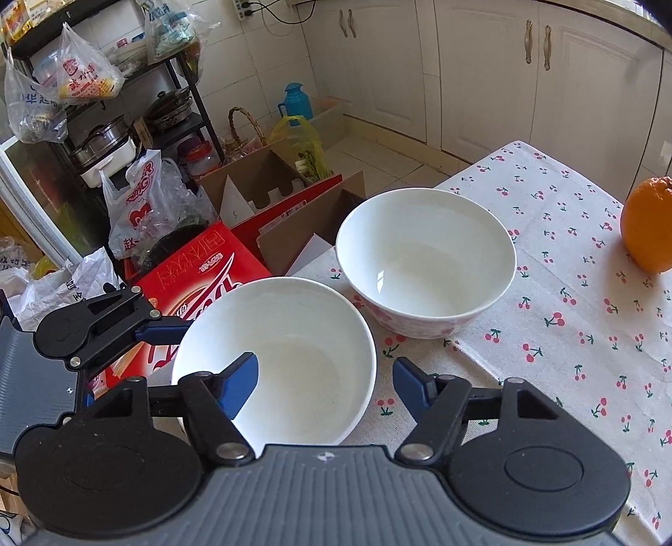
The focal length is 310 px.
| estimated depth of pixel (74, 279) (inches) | 20.7 |
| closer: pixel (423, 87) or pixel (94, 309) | pixel (94, 309) |
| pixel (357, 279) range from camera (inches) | 7.5 |
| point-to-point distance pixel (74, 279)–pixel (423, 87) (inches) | 50.8 |
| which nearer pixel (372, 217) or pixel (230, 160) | pixel (372, 217) |
